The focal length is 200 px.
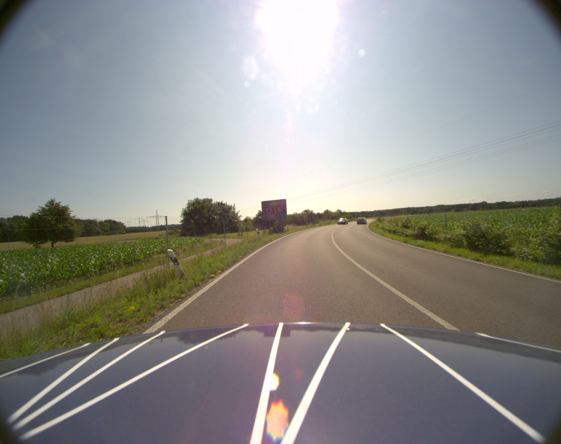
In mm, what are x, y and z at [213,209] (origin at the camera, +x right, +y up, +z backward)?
(-16086, 3392, -46736)

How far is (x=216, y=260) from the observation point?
836 centimetres

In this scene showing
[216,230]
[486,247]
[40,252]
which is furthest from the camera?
[216,230]

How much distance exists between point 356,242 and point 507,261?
7.10 metres

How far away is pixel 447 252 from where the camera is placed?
29.9ft

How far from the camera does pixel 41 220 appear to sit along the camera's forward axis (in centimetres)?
2543

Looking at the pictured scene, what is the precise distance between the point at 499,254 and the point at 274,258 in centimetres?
907

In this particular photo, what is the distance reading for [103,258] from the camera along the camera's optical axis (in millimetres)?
11632

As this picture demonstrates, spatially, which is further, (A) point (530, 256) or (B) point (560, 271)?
(A) point (530, 256)

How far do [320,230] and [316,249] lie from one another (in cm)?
1699

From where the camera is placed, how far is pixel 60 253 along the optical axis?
57.9 ft

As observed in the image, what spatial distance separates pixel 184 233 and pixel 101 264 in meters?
34.1

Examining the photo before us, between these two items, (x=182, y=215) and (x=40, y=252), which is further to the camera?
(x=182, y=215)

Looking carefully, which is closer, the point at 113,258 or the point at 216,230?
the point at 113,258

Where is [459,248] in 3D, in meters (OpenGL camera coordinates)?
(8.90, -1.19, -9.87)

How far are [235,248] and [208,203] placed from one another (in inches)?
1498

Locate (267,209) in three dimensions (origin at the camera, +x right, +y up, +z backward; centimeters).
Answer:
(-186, 198, -2659)

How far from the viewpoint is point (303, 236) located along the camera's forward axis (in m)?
19.1

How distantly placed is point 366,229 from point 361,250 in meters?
17.1

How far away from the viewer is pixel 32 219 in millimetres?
26417

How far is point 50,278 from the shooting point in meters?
7.98

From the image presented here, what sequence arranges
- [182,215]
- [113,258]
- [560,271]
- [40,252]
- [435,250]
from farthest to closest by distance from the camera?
1. [182,215]
2. [40,252]
3. [113,258]
4. [435,250]
5. [560,271]

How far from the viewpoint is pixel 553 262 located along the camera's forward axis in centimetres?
611
